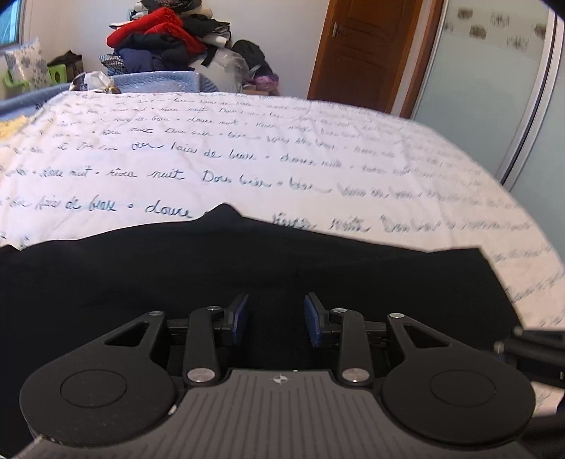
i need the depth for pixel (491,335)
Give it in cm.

around 17.1 centimetres

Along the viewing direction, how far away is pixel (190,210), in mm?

around 237 millimetres

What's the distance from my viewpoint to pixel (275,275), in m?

around 0.187 metres

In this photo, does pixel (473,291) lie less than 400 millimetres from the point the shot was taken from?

yes

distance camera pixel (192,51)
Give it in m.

around 1.369 metres

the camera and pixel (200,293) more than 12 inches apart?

no

